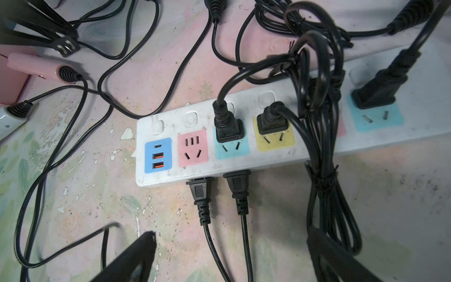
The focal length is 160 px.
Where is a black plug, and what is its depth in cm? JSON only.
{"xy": [229, 126], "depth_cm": 13.9}
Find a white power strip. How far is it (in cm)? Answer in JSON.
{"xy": [180, 153], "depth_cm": 17.0}
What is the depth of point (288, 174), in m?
0.17
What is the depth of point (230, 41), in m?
0.23
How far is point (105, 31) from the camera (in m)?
0.30
